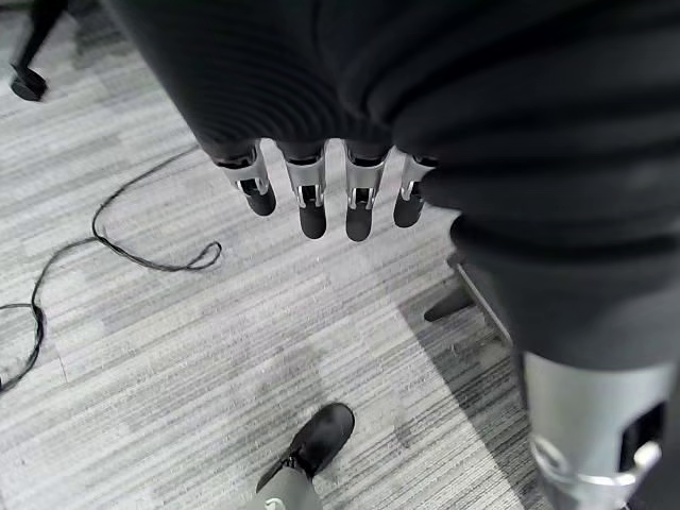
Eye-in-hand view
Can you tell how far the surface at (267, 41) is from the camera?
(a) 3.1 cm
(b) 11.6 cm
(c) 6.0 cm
(c) 6.0 cm
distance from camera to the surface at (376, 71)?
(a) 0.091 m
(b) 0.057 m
(b) 0.057 m
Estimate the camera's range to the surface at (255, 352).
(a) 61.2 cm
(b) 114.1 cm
(a) 61.2 cm
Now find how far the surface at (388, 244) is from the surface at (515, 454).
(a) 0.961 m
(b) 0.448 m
(b) 0.448 m
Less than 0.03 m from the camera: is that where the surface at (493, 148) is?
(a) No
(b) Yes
(a) No
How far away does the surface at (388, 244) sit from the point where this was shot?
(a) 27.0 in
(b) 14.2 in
(a) 27.0 in
